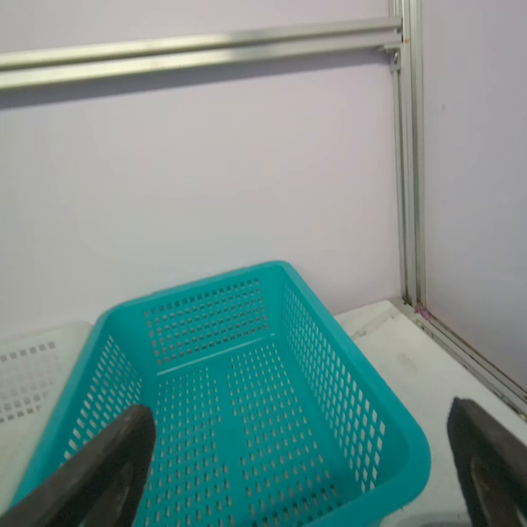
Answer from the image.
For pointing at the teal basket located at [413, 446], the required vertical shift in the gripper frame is down.
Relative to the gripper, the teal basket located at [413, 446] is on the right.
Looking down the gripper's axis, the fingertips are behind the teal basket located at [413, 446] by 6 cm.
